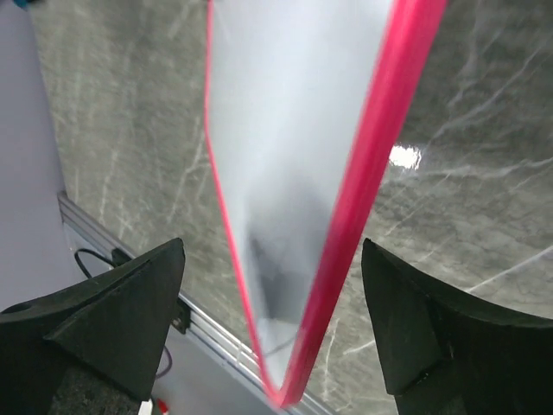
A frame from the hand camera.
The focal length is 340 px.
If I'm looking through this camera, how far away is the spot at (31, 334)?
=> roughly 6 centimetres
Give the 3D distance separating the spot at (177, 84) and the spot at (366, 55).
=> roughly 33 centimetres
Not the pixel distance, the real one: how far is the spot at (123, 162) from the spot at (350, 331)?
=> roughly 39 centimetres
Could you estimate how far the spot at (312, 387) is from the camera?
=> roughly 44 centimetres
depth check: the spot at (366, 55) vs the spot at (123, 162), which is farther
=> the spot at (123, 162)
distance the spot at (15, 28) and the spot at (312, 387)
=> roughly 68 centimetres
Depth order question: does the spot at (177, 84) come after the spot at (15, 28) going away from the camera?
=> no
